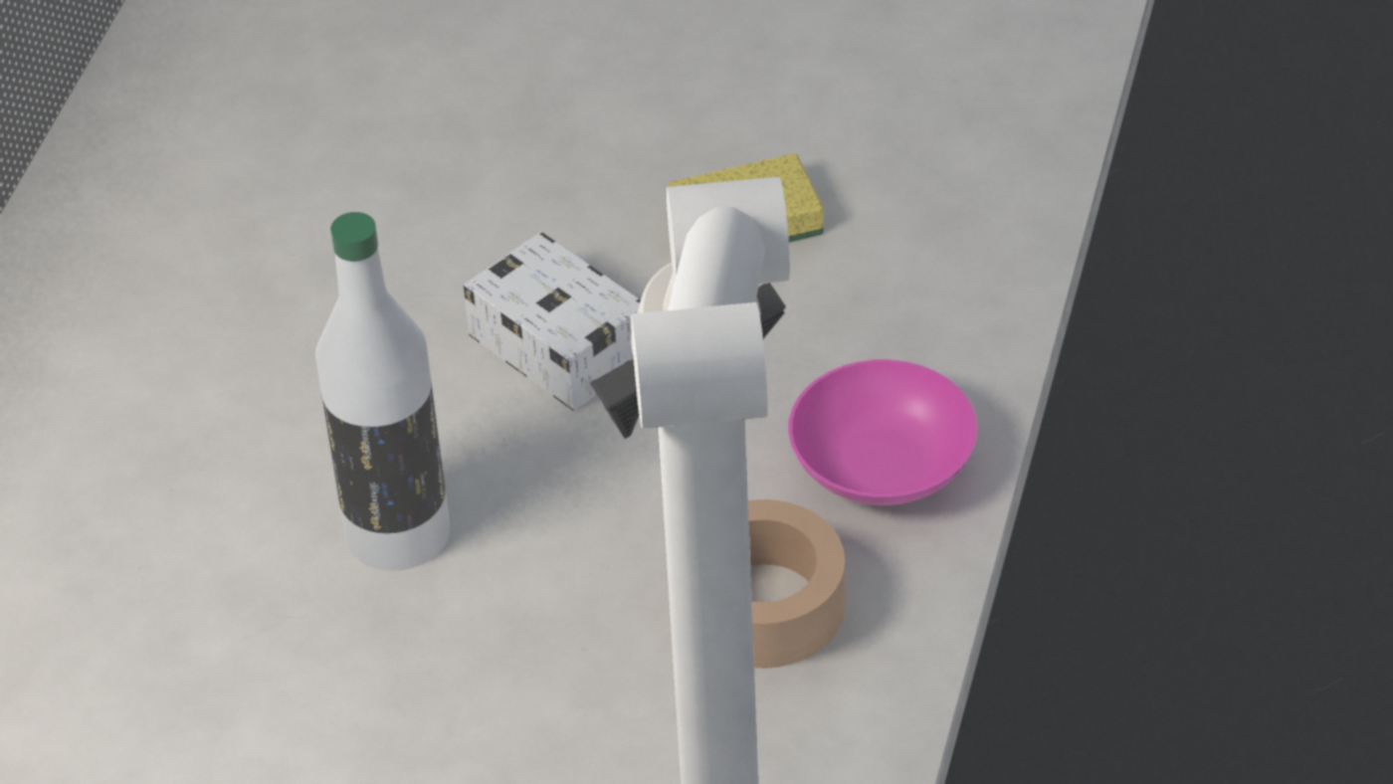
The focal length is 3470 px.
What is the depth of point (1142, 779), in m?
3.239
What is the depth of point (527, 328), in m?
2.563
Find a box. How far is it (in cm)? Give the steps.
Location: (551, 318)
Edge pixels: (514, 367), (589, 264)
Span in the image = √((589 − 514)² + (367 − 264)²) = 127 px
Physical span ≈ 9.5 cm
Distance = focal length × physical span / span in the image = 3470 × 9.5 / 127 = 259.6 cm
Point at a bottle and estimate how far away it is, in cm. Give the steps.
Location: (380, 412)
Edge pixels: (323, 398), (431, 383)
Span in the image = √((431 − 323)² + (398 − 383)²) = 109 px
Physical span ≈ 7.4 cm
Distance = focal length × physical span / span in the image = 3470 × 7.4 / 109 = 235.6 cm
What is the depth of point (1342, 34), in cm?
396.6
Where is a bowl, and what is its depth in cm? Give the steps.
Location: (883, 431)
Edge pixels: (788, 432), (977, 432)
Span in the image = 977 − 788 = 189 px
Physical span ≈ 13.7 cm
Distance = focal length × physical span / span in the image = 3470 × 13.7 / 189 = 251.5 cm
